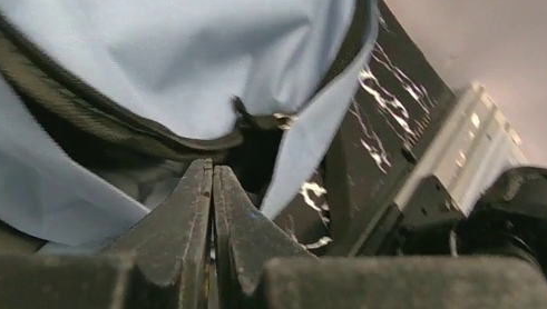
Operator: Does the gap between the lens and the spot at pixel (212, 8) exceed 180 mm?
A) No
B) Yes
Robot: B)
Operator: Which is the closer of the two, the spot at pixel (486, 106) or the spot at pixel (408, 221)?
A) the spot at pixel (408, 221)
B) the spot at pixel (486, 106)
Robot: A)
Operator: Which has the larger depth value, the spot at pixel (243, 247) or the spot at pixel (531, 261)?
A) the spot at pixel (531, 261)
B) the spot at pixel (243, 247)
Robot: A)
